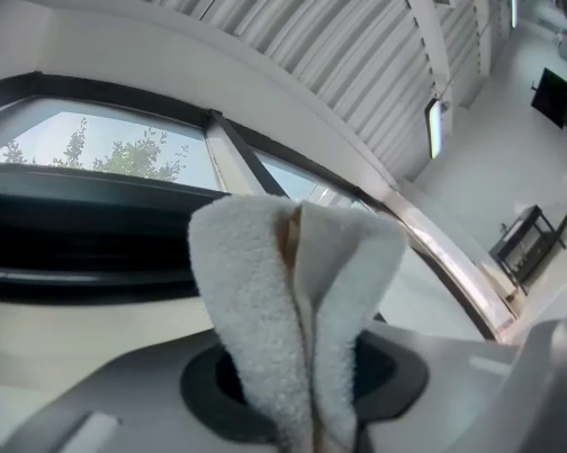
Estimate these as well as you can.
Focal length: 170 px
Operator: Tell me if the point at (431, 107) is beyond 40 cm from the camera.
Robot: Yes
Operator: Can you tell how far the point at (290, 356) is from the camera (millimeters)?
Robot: 63 mm
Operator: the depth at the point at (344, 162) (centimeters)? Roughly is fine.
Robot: 138 cm
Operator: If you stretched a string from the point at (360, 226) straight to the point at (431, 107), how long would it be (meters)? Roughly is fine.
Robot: 1.64 m
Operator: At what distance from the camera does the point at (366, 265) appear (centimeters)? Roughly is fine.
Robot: 8 cm
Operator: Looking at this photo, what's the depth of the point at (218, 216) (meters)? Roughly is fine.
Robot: 0.07 m
